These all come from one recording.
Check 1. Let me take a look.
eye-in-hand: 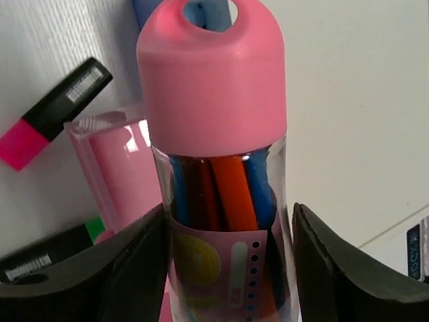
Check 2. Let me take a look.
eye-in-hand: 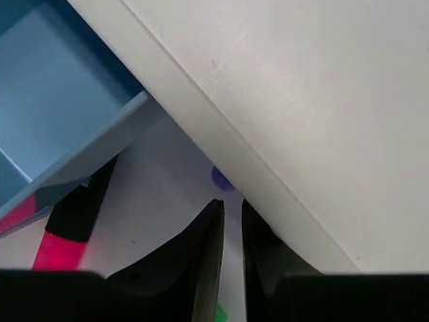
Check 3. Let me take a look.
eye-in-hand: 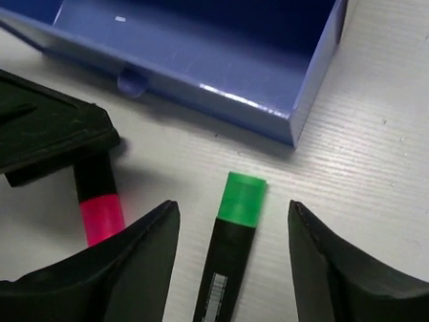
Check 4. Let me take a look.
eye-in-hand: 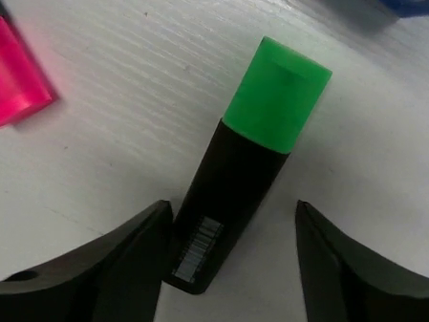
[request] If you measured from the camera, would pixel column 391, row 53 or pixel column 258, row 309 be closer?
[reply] pixel column 391, row 53
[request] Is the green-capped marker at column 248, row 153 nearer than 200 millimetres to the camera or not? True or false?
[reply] true
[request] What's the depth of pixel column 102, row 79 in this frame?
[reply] about 144 millimetres
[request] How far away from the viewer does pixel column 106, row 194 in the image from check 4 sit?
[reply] about 159 millimetres
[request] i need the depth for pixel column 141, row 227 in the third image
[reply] about 113 millimetres
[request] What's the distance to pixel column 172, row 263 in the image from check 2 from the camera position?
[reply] about 86 millimetres
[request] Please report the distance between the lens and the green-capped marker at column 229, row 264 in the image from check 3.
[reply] about 237 millimetres
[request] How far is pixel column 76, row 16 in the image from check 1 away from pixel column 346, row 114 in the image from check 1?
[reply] about 223 millimetres
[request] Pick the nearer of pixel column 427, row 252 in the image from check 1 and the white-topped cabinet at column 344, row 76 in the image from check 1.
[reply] the white-topped cabinet at column 344, row 76 in the image from check 1
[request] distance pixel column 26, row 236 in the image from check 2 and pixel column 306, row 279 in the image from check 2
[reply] about 264 millimetres
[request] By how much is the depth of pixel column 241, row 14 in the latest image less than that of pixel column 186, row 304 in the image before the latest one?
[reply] 125 millimetres
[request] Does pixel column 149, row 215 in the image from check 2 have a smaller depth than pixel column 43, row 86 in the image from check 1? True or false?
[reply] true
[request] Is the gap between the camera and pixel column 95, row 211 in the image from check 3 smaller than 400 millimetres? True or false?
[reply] true
